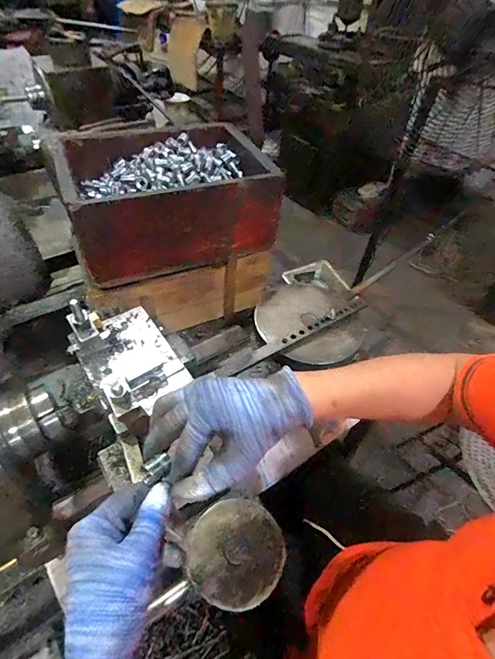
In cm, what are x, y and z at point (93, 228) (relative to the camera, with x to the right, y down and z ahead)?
(-25.0, -16.4, 59.5)

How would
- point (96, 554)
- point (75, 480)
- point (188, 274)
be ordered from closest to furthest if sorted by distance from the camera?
point (96, 554) → point (75, 480) → point (188, 274)

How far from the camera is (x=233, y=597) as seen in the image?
35.8 centimetres

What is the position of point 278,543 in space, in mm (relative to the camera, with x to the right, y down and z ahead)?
(33, 229, 390)

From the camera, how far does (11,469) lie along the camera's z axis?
0.44 metres

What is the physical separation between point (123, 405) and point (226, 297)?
0.40 metres

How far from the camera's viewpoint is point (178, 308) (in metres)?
0.73

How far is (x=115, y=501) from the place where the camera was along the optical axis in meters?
0.28

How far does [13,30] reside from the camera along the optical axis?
2.04 meters

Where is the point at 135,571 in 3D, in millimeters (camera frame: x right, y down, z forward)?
(-73, 159, 240)

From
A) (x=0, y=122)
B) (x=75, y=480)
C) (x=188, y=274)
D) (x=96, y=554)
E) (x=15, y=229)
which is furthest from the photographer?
(x=0, y=122)

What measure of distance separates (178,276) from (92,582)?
52.2cm

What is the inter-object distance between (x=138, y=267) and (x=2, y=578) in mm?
482

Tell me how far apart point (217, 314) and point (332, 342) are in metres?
0.28

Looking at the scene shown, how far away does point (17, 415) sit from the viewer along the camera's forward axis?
38.2 cm

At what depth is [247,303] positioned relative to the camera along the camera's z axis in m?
0.80

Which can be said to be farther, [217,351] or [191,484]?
[217,351]

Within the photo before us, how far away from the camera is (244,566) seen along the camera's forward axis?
1.227ft

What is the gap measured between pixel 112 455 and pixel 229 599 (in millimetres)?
216

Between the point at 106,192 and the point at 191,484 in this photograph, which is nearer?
the point at 191,484

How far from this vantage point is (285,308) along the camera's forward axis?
656mm

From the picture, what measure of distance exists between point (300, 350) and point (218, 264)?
0.24 meters
